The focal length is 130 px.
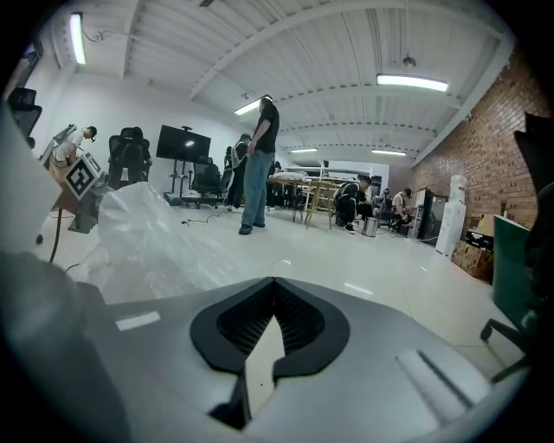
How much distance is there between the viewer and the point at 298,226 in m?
2.007

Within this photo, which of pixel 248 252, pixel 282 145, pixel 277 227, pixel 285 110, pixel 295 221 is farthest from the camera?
pixel 282 145

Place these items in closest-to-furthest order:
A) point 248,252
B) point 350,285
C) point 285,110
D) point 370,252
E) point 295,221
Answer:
point 350,285 < point 248,252 < point 370,252 < point 295,221 < point 285,110

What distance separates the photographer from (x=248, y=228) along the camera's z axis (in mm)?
1336

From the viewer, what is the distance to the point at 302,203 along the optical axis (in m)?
5.003

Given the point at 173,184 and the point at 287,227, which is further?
the point at 173,184

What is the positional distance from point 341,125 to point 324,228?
3397 millimetres

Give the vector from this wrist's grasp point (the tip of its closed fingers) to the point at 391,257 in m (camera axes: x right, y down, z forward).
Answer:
(1.179, 0.356, 0.935)

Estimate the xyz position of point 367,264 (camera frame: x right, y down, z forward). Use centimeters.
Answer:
(72.9, 37.7, 88.8)

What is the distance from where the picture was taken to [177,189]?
2.701m

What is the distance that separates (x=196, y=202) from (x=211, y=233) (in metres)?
2.362

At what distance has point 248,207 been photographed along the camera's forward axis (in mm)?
1390

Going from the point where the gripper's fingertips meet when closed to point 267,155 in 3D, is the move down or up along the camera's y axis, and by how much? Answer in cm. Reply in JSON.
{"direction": "up", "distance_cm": 75.3}

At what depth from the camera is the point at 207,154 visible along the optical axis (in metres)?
2.901

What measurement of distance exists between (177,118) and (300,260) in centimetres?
402.7

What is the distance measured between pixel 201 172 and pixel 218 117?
6.525 ft

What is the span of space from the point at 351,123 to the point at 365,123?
401 millimetres

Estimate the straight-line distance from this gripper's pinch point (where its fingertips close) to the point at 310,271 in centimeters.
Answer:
73.1

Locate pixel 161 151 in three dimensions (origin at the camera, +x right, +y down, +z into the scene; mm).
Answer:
(-2422, -1383, 2061)

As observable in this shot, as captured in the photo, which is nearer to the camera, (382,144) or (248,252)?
(248,252)

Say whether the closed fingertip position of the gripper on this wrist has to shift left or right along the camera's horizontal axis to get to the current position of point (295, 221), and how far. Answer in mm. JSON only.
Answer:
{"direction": "right", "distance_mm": 360}

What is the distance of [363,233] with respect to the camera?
1966 mm

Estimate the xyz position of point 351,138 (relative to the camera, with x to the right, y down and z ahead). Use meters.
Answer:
(2.627, -2.752, 3.763)

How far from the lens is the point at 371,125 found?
2727mm

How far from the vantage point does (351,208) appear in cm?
207.1

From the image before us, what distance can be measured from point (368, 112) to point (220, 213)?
415.5cm

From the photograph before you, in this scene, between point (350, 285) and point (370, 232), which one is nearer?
point (350, 285)
